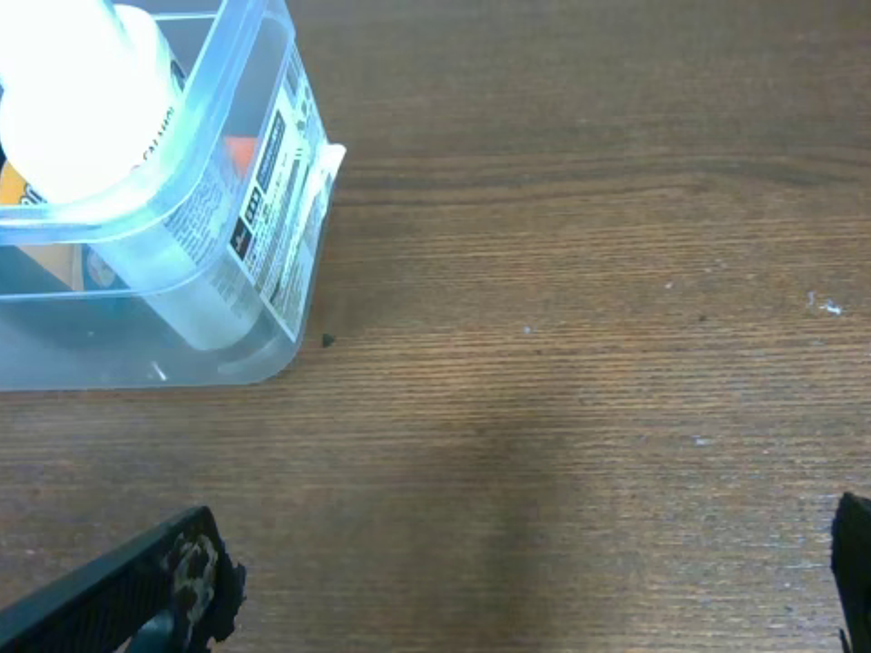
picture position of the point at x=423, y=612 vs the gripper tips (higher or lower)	lower
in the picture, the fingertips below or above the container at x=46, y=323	below
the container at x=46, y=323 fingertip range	0.16m
